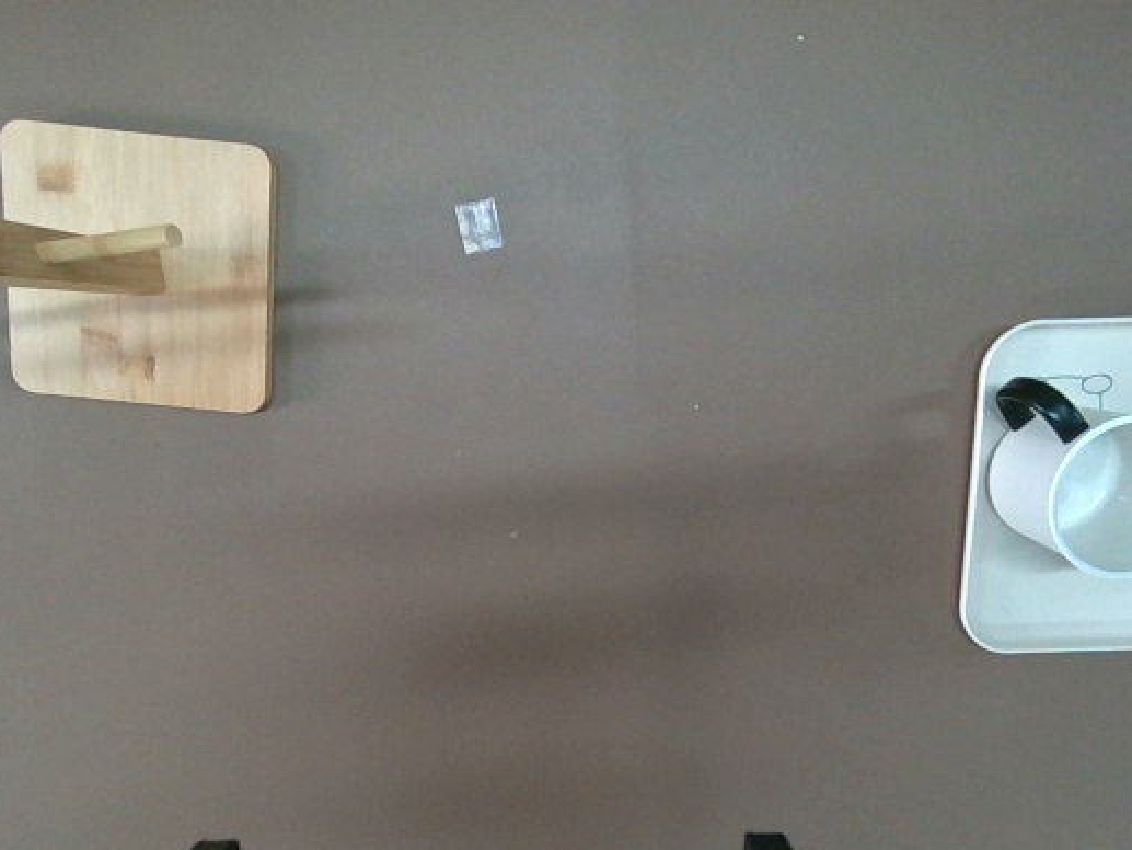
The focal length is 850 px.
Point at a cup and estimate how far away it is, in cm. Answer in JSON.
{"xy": [1117, 494], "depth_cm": 54.5}
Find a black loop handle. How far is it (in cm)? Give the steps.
Pixel: (1023, 399)
Edge pixels: (1008, 382), (1067, 441)
Apparent size = √((1067 − 1008)² + (441 − 382)²) = 83 px
Real size ≈ 4.8 cm
Depth = focal length × real size / apparent size = 850 × 4.8 / 83 = 49.2 cm
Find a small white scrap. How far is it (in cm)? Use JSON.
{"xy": [480, 224], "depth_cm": 51.7}
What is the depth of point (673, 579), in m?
0.569
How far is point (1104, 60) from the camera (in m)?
0.493
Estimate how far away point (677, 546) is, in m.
0.563
